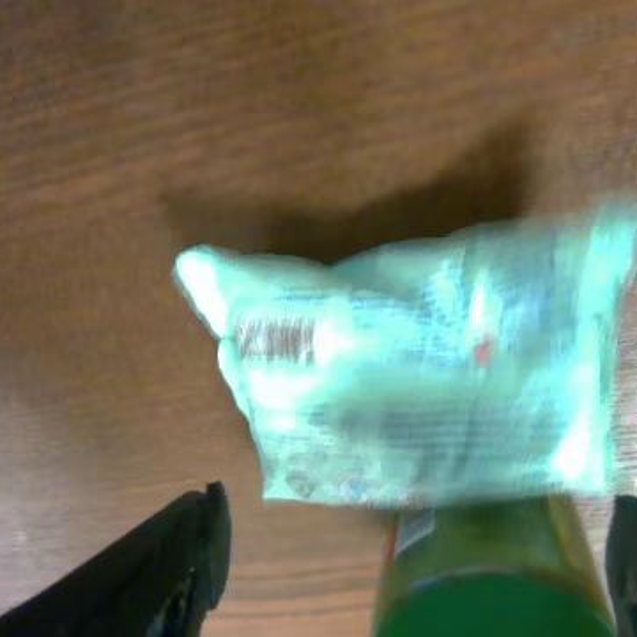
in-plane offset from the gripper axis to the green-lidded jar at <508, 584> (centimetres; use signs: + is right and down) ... 2.3, 3.5
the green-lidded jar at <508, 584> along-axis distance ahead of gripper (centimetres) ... 1.8
